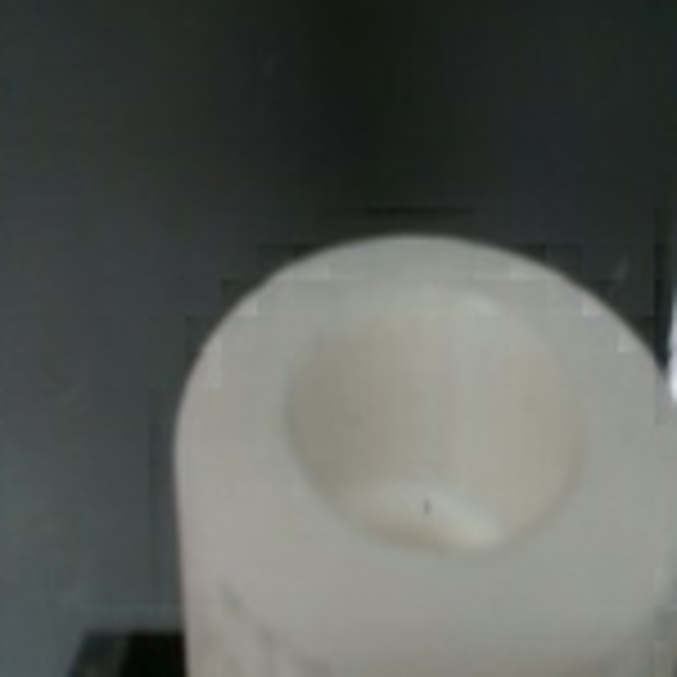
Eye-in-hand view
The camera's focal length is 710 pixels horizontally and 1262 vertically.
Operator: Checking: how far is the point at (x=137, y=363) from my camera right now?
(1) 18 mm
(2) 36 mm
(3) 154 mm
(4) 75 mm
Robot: 3
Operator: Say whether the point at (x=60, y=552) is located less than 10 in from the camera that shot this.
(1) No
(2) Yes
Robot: 2
